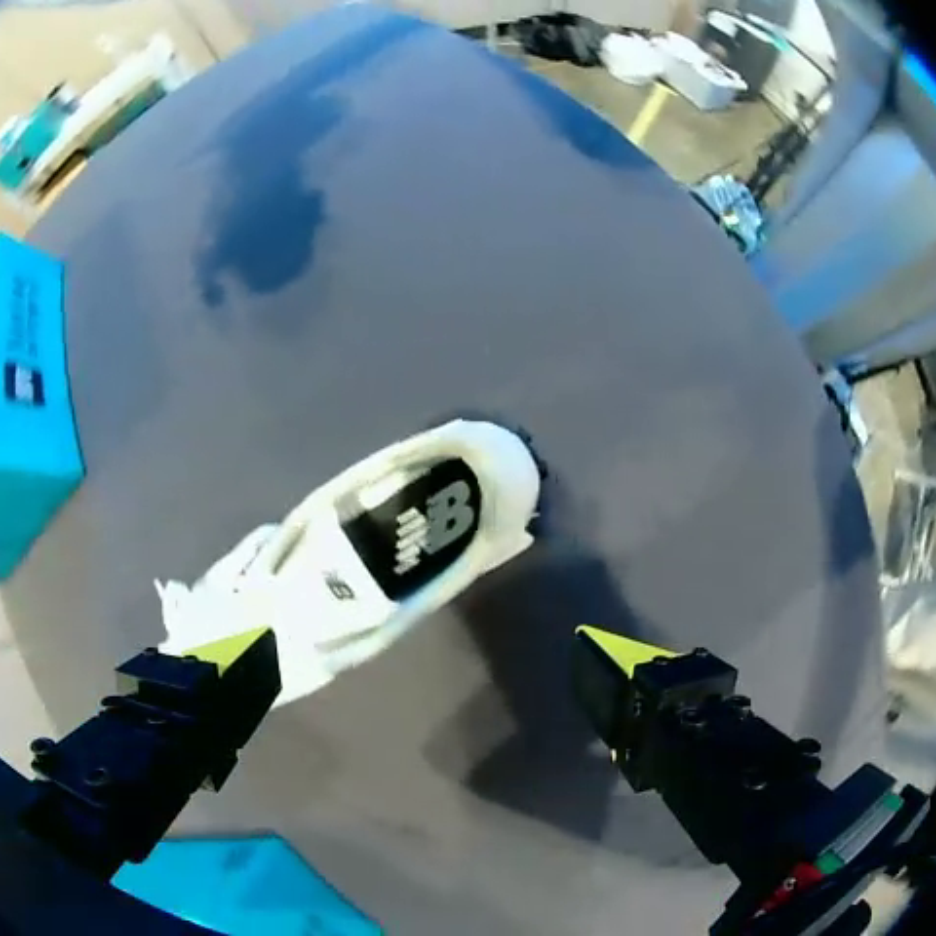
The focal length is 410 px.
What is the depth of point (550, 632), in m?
0.254
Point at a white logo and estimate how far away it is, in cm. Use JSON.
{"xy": [428, 531], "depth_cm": 23.0}
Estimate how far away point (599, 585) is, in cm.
25.3
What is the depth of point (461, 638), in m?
0.261
